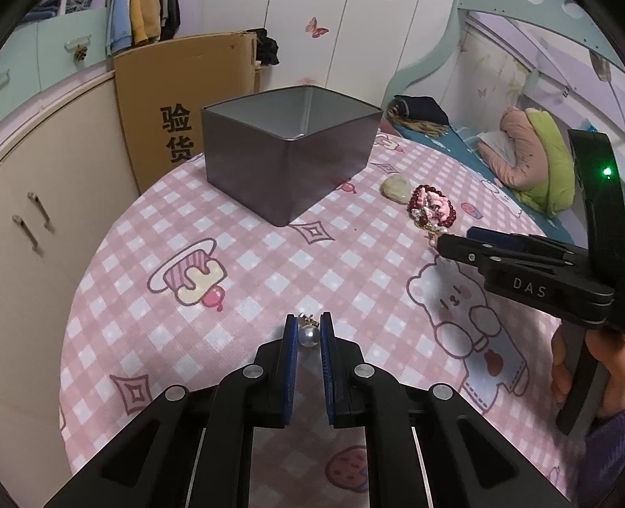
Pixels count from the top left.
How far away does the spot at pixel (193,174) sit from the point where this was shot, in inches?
Approx. 8.2 in
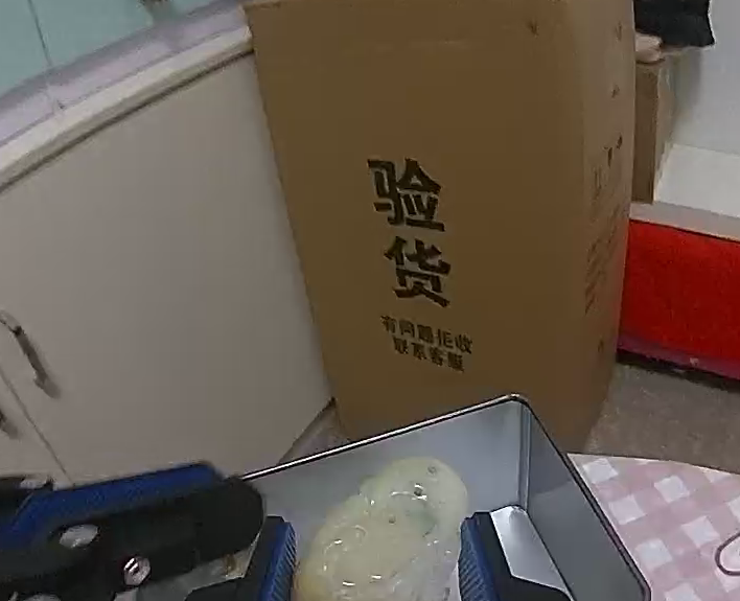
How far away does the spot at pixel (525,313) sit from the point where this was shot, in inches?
Approx. 33.9 in
